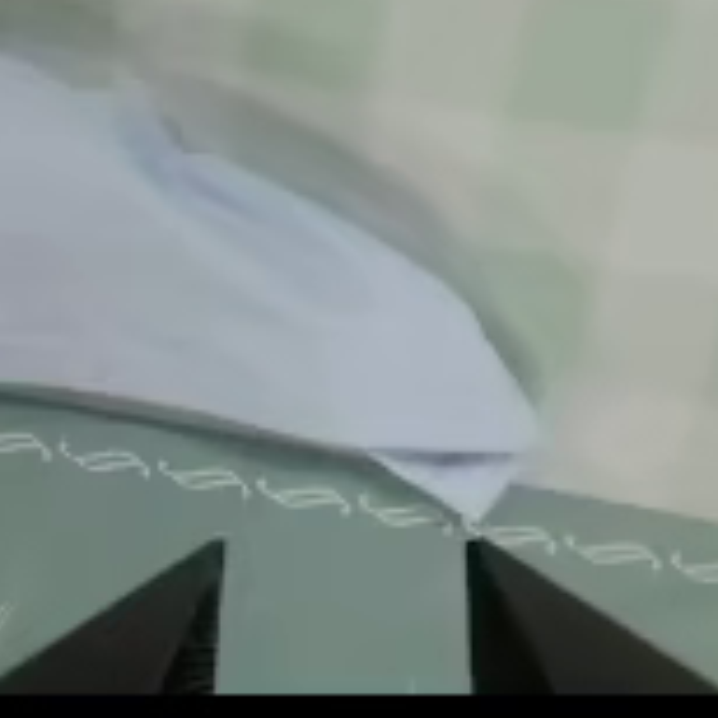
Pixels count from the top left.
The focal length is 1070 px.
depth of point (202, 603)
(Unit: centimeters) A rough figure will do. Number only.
17
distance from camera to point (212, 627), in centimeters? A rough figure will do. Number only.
18
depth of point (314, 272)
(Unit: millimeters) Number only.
341
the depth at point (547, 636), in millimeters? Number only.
151
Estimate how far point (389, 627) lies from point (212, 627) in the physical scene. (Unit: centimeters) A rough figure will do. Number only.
21
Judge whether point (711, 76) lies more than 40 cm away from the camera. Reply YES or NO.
NO
